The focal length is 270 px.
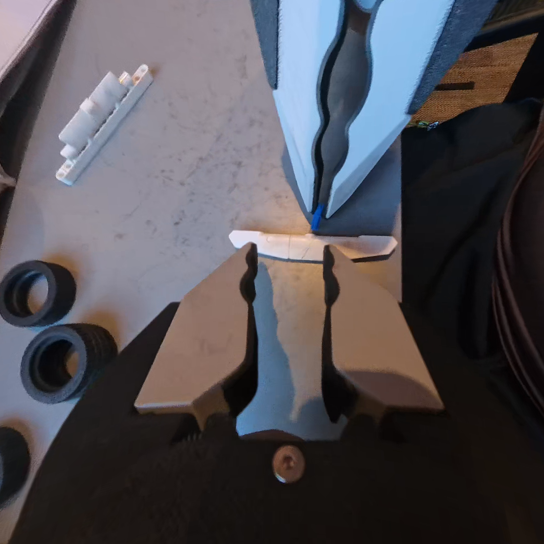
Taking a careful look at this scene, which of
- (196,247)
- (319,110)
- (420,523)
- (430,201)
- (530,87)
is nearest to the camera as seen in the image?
(420,523)

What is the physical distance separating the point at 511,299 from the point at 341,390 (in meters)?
0.209

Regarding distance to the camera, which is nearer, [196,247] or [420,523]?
[420,523]

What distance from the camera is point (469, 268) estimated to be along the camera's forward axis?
217 millimetres

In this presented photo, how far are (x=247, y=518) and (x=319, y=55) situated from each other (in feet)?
0.485

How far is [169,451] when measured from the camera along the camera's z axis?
5.3 cm

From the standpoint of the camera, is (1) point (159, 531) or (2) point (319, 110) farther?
(2) point (319, 110)

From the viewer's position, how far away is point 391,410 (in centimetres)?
6.0

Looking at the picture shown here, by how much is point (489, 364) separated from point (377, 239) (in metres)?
0.149

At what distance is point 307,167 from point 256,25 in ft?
0.196

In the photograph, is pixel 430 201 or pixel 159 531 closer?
pixel 159 531

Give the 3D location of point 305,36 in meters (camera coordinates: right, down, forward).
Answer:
(0.014, -0.095, 0.110)

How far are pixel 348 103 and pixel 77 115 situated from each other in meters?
0.180

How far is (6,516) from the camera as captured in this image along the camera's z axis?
175mm

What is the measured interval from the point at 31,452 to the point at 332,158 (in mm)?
263

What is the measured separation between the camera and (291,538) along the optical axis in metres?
0.041

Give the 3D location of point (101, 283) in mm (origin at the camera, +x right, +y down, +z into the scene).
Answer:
(-113, 7, 192)

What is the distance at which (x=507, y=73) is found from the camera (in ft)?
2.714

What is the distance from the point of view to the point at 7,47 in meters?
0.228

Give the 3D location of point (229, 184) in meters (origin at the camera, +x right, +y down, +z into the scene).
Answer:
(-0.028, -0.059, 0.187)

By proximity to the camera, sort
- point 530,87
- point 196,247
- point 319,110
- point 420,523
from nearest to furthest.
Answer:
point 420,523 → point 319,110 → point 196,247 → point 530,87

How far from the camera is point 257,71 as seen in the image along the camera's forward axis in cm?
19.9

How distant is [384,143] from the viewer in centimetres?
12.2
